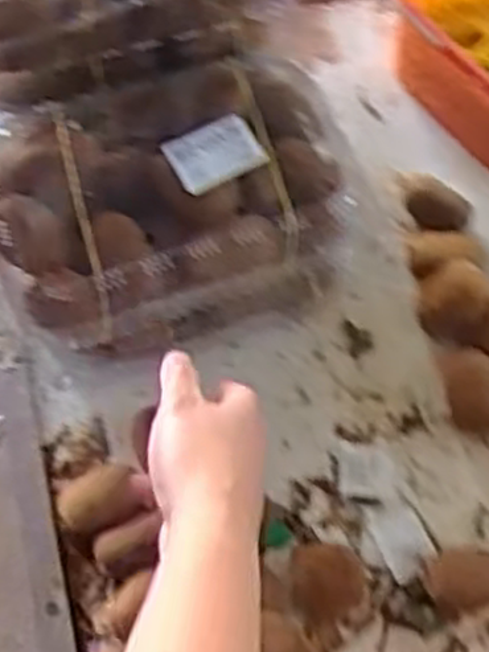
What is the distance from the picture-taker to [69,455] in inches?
31.03

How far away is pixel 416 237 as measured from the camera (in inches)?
33.39

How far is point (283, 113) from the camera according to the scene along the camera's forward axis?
0.76 meters

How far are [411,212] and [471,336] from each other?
0.453 feet

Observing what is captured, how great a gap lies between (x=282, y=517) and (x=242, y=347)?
0.476 feet

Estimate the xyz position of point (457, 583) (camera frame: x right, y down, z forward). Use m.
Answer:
(0.154, 0.184, 0.722)

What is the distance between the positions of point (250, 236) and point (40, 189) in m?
0.16

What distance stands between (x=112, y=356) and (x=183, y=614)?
1.106 ft

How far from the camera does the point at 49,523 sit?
2.513 feet

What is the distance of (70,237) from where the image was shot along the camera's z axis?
0.68m

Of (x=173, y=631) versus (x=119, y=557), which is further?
(x=119, y=557)

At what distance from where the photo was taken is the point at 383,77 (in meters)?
0.98

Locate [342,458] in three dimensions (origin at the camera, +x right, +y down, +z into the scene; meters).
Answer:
(0.078, 0.103, 0.783)

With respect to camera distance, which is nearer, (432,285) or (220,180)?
(220,180)

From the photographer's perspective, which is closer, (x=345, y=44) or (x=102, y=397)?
(x=102, y=397)

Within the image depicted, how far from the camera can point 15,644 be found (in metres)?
1.58

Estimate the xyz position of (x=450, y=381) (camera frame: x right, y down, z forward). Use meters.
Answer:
(0.166, 0.044, 0.792)

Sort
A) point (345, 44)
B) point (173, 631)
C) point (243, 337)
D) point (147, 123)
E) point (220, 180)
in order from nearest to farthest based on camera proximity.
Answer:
point (173, 631) → point (220, 180) → point (147, 123) → point (243, 337) → point (345, 44)

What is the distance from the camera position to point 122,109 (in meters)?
0.74

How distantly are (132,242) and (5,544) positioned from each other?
109.5 cm

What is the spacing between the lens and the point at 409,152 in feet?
3.01

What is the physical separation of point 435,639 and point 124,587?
223 millimetres

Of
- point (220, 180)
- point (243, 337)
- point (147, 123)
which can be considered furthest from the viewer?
point (243, 337)
